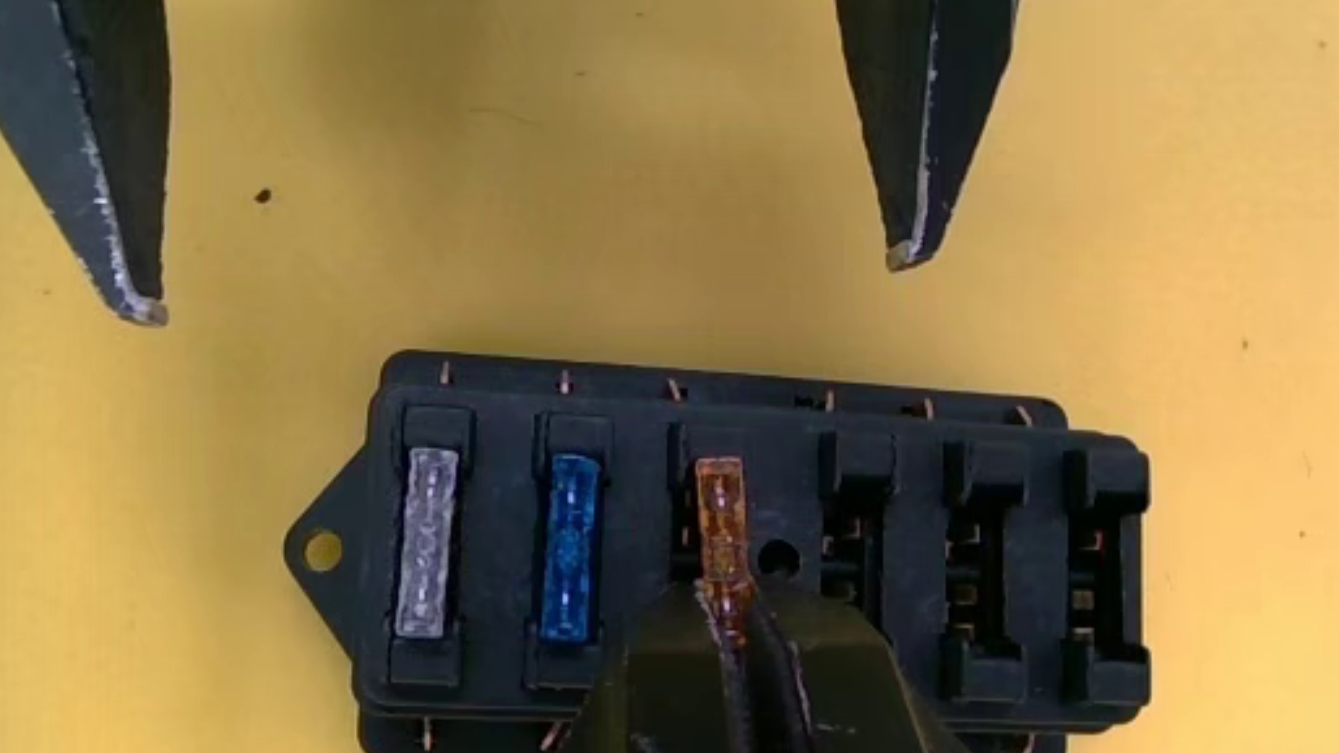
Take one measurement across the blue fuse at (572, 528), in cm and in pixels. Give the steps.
Actual size ~ 2.0 cm
Endpoints: (566, 645), (577, 455)
Apparent size = sqrt((577 - 566)**2 + (645 - 455)**2) = 190 px
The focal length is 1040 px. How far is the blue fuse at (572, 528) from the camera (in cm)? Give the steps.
Depth = focal length * actual size / apparent size = 1040 * 2.0 / 190 = 10.9 cm
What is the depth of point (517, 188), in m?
0.139
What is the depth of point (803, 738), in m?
0.069
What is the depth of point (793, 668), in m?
0.076
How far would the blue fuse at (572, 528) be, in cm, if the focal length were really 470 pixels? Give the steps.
Depth = focal length * actual size / apparent size = 470 * 2.0 / 190 = 4.9 cm
